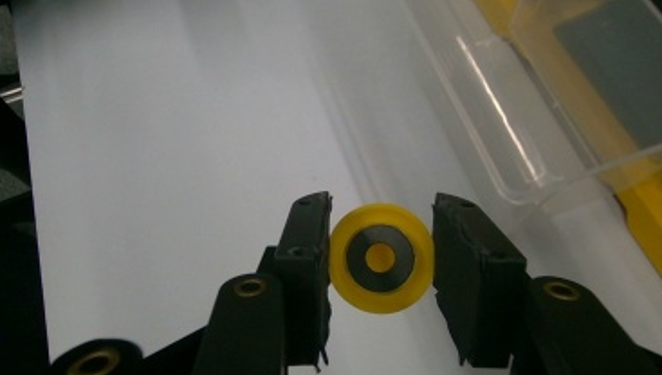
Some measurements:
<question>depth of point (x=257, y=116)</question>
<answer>26.0 centimeters</answer>
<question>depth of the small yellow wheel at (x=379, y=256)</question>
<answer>8.5 centimeters</answer>
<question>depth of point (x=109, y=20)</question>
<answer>30.4 centimeters</answer>
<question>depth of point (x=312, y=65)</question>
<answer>27.0 centimeters</answer>
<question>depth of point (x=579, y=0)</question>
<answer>17.5 centimeters</answer>
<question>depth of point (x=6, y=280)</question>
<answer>29.3 centimeters</answer>
